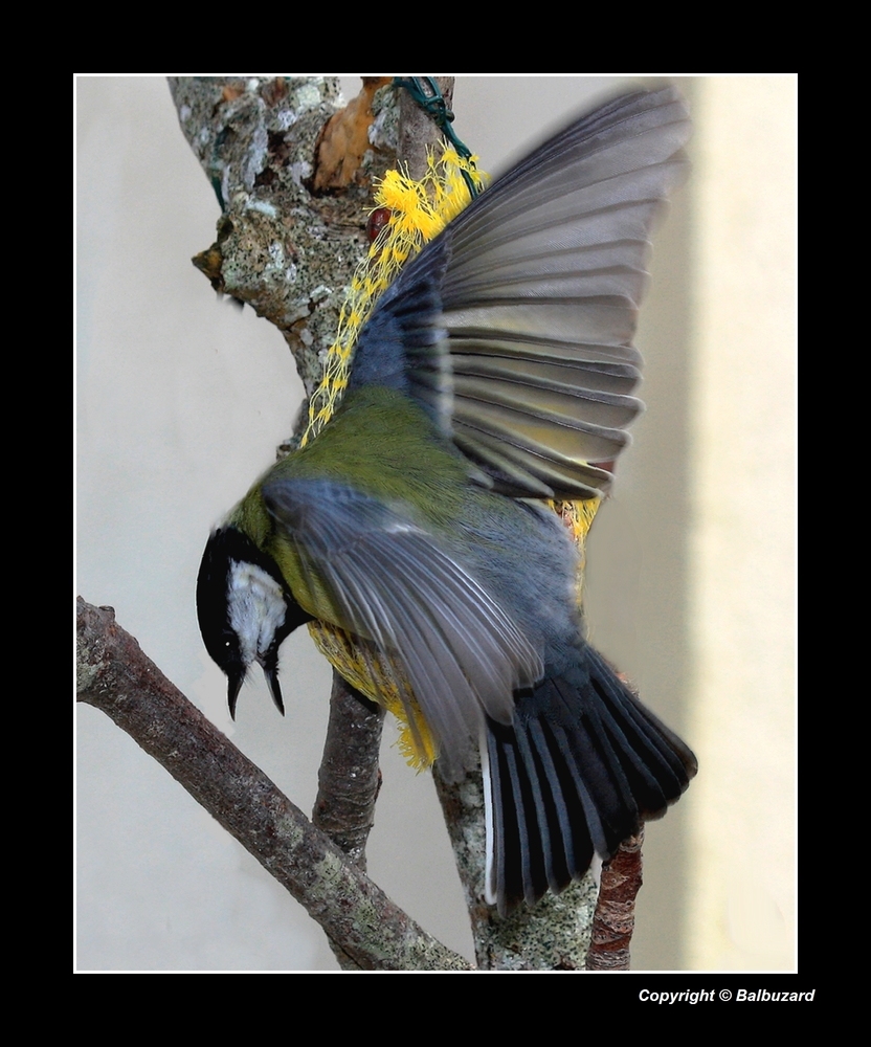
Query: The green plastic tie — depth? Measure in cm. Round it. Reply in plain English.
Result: 30 centimeters or so.
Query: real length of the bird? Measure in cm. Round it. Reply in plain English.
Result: Around 13 centimeters long.
